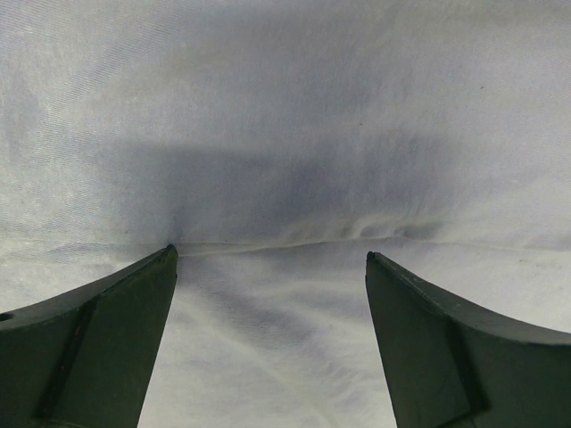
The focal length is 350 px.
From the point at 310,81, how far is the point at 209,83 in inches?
1.51

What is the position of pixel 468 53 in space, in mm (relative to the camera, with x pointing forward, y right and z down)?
(134, 72, -64)

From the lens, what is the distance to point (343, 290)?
0.183m

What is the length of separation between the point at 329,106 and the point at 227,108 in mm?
40

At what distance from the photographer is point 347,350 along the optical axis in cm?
20.5

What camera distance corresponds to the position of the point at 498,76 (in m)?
0.140

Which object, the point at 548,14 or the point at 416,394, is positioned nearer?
the point at 416,394

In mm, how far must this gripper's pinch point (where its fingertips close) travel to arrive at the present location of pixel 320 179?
40

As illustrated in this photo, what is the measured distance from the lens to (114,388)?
3.82 inches

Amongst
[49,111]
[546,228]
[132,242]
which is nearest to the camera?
[49,111]

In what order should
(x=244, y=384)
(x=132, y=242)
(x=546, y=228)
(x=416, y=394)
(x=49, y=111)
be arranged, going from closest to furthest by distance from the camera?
(x=416, y=394) → (x=49, y=111) → (x=132, y=242) → (x=546, y=228) → (x=244, y=384)

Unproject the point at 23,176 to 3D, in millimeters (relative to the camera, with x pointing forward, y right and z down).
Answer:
(137, -103, -16)

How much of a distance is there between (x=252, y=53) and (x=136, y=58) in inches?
1.61

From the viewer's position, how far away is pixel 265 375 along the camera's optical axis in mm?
207

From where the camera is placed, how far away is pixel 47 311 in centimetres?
8.0

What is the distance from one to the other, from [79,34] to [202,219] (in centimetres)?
8.1

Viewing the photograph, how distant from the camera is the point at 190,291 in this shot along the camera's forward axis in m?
0.172

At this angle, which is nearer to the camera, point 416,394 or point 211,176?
point 416,394

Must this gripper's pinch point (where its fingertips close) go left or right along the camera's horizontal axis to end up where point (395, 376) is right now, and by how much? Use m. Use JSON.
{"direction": "right", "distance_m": 0.041}

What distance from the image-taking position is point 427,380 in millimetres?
85

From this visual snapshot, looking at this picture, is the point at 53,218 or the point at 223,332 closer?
the point at 53,218

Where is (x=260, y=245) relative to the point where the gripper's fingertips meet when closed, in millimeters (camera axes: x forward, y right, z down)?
(15, -5, -4)

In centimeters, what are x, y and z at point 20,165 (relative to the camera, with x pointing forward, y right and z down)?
(13.5, -10.3, -2.0)

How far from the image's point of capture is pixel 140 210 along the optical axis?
0.149 metres

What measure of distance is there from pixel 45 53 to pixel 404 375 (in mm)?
157

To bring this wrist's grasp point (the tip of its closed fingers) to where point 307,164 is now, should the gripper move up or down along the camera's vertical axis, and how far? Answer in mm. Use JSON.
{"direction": "up", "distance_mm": 40}

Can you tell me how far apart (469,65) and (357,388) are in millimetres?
193
